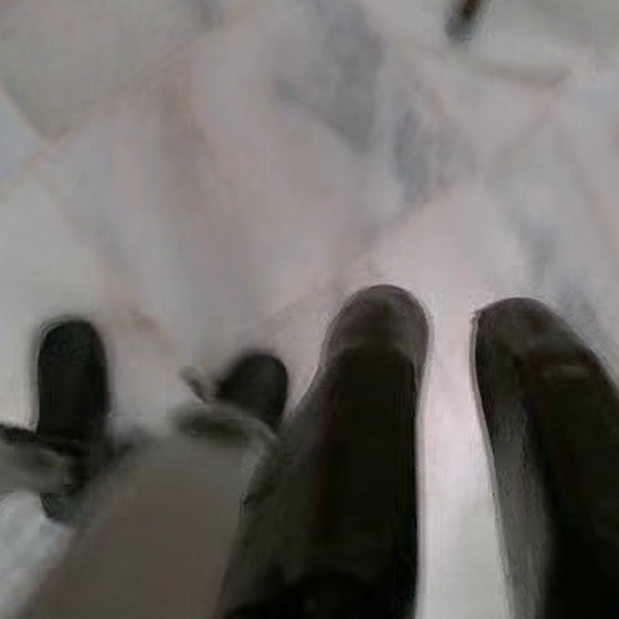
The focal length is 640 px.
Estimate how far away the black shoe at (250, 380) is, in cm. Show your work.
Physical size: about 6.5 cm
Edges: (228, 369), (286, 398)
Apparent size = sqrt((286 - 228)^2 + (398 - 369)^2) = 65 px
Distance = focal length * physical size / apparent size = 640 * 6.5 / 65 = 64.0 cm
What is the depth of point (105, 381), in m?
0.615
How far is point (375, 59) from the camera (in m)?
0.637
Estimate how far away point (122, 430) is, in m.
0.624
